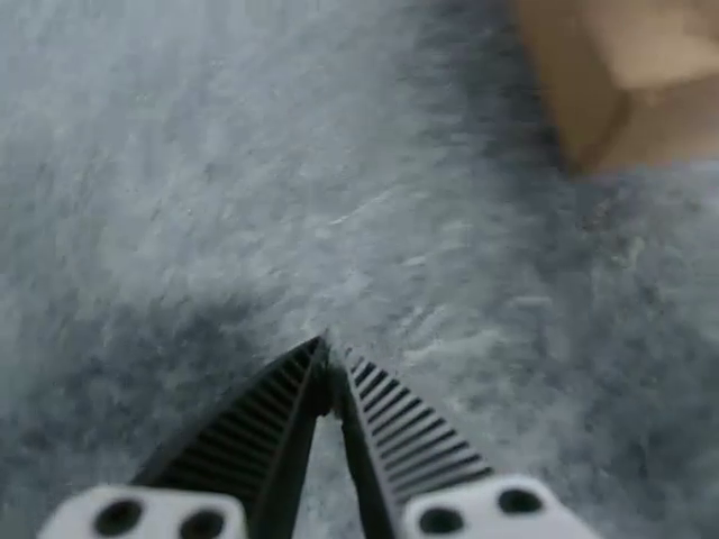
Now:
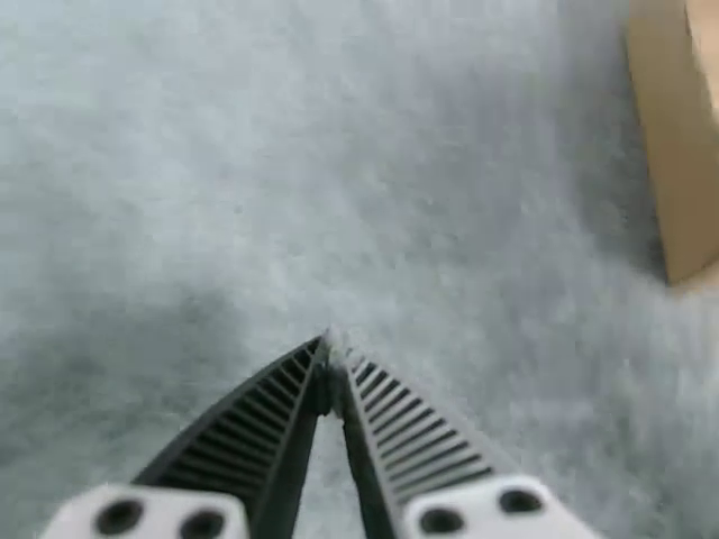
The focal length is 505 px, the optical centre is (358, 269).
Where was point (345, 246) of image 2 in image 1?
[192, 215]
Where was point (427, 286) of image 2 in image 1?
[294, 239]
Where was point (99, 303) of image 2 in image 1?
out of view
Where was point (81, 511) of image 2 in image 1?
on the gripper
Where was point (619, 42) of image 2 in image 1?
out of view
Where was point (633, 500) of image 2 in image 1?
[560, 424]
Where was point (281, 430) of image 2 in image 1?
on the gripper
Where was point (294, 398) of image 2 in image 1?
on the gripper
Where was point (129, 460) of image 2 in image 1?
[4, 515]
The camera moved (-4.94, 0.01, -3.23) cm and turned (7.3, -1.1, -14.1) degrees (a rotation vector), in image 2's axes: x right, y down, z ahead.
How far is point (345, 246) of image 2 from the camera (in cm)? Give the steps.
In image 1: (192, 215)
Lens distortion: small
Without the rotation = (192, 215) rotated by (-7.3, 1.1, 14.1) degrees = (214, 242)
Shift in x = 214 - 345 = -131 px
Pixels from centre = 214 - 358 = -144 px
Depth = (focal length * move right - pixels from centre * move ahead) / shift = (505 * (-4.94) - (-144) * (-3.23)) / (-131) = (-2494.7 - 465.12) / (-131) = -2959.82 / (-131) = 22.6 cm
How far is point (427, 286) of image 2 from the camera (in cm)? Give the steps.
In image 1: (294, 239)
Lens distortion: small
Without the rotation = (294, 239) rotated by (-7.3, 1.1, 14.1) degrees = (305, 289)
Shift in x = 305 - 427 = -122 px
Pixels from centre = 305 - 358 = -53 px
Depth = (focal length * move right - pixels from centre * move ahead) / shift = (505 * (-4.94) - (-53) * (-3.23)) / (-122) = (-2494.7 - 171.19) / (-122) = -2665.89 / (-122) = 21.9 cm
